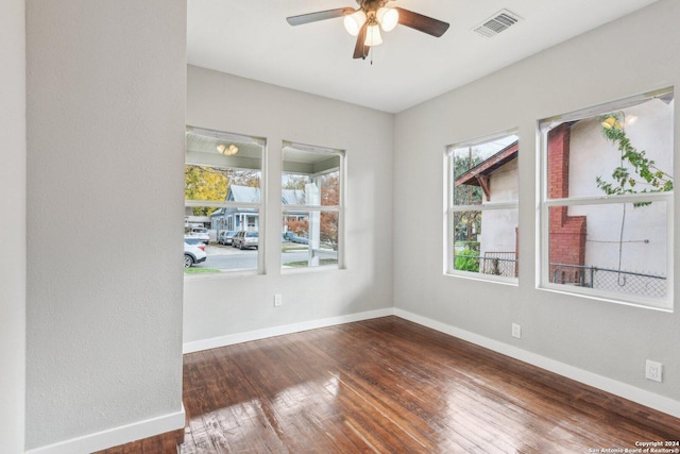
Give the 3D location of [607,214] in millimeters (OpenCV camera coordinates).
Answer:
(2181, -104, 2748)

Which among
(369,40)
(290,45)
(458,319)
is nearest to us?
(369,40)

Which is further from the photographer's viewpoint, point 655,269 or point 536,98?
point 536,98

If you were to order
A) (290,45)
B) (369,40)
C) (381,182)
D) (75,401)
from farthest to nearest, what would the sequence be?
(381,182) > (290,45) > (369,40) > (75,401)

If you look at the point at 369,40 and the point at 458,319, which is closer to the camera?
the point at 369,40

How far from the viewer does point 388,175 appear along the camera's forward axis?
4.76m

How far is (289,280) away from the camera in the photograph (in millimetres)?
3947

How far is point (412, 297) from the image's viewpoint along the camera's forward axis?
449cm

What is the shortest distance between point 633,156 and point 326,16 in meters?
2.52

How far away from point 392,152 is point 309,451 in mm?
3822

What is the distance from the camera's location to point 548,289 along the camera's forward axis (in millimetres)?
3053

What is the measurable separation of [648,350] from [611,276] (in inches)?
22.4

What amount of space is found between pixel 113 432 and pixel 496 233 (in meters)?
3.59

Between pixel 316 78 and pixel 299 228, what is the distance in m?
1.71

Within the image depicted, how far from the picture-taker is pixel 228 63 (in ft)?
10.8

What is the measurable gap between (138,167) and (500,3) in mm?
2673

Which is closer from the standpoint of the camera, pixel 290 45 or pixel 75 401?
pixel 75 401

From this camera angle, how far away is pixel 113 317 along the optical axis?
77.2 inches

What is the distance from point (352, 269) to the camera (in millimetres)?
4438

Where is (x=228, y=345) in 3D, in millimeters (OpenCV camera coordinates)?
(-1165, 1237, 3531)

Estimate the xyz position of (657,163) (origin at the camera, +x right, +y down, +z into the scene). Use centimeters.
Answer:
(232, -47, 246)

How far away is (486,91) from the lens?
11.6 feet

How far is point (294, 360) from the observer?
3160 mm
